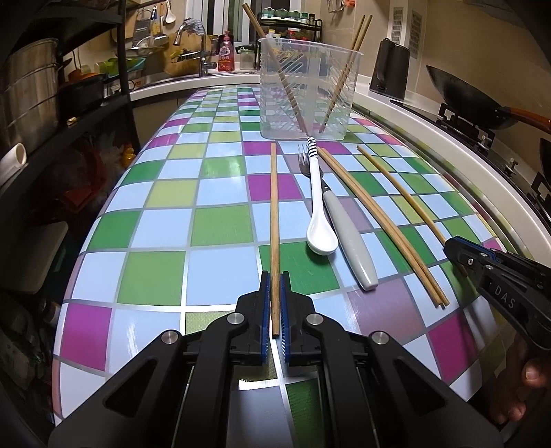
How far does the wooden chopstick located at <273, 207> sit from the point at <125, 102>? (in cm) Roughly 87.7 cm
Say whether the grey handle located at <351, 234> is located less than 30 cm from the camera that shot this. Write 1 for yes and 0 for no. 1
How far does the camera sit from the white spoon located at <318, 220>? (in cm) Roughly 16.1 cm
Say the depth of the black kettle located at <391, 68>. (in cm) Roughly 54.9 cm
